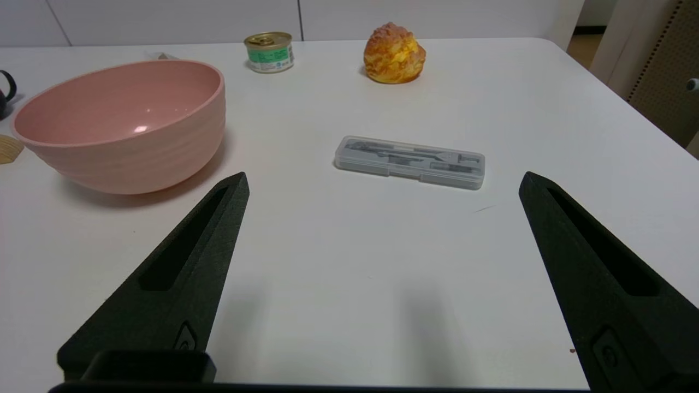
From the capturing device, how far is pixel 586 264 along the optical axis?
81 mm

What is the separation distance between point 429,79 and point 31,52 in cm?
65.9

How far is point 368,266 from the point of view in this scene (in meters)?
0.236

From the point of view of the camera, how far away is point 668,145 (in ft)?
1.084

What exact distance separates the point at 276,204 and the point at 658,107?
1389mm

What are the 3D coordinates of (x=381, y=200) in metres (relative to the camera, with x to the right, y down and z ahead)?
(0.024, 0.001, 0.285)

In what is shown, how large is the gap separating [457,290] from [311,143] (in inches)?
7.98

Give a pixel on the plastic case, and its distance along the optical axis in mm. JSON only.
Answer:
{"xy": [409, 162], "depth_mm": 305}

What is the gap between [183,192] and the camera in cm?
30.0

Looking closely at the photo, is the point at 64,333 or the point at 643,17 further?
the point at 643,17

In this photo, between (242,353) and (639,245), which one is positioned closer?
(242,353)

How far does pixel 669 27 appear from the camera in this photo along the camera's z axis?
1.060 metres

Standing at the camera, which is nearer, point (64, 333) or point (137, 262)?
point (64, 333)

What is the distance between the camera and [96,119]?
12.52 inches

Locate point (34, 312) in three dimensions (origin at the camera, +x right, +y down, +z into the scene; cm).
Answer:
(-19.7, 7.1, 21.8)

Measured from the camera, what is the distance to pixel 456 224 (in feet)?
0.865

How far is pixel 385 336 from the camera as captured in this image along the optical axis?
200mm

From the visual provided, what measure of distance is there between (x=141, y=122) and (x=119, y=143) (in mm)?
133
